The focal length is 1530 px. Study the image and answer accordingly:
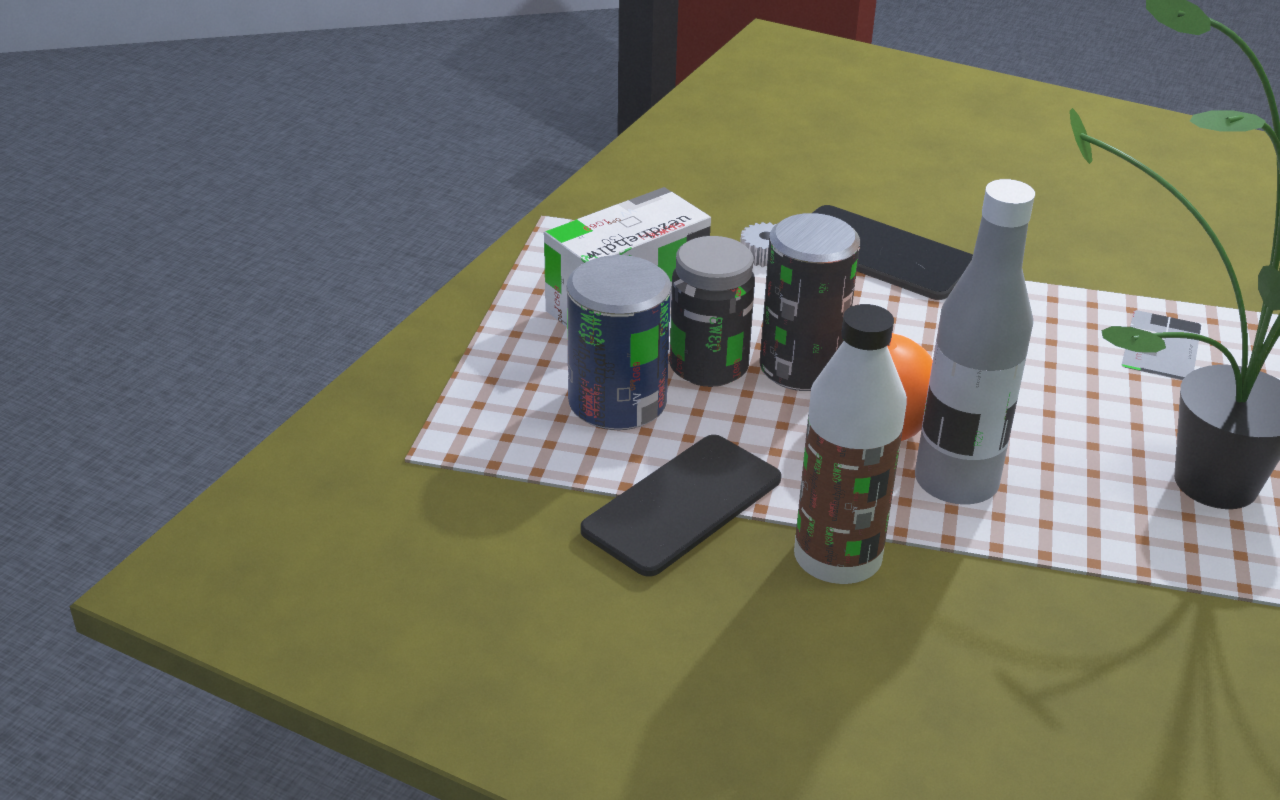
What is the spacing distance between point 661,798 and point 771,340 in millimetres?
404

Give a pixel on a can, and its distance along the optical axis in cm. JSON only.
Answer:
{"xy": [618, 341], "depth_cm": 107.2}

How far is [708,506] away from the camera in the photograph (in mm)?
1046

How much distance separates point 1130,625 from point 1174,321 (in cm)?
36.4

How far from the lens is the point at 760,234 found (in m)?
1.32

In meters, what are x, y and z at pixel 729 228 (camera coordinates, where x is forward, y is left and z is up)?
(1.363, -0.080, 0.153)

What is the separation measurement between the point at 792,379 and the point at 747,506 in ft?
0.47

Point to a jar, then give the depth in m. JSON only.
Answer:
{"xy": [711, 311], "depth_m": 1.121}

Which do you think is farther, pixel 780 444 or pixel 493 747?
pixel 780 444

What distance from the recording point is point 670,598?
990 mm

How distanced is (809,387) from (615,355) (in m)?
0.17

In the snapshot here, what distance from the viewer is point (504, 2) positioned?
357.1 centimetres

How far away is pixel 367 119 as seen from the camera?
10.369 ft

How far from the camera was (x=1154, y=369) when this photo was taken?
119.6cm

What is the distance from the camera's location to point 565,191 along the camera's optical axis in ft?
4.63

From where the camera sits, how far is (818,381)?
0.94 meters

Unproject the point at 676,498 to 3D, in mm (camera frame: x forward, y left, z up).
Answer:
(1052, -25, -68)

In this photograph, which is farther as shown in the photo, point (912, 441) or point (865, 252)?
point (865, 252)

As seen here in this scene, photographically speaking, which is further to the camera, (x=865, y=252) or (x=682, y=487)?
(x=865, y=252)
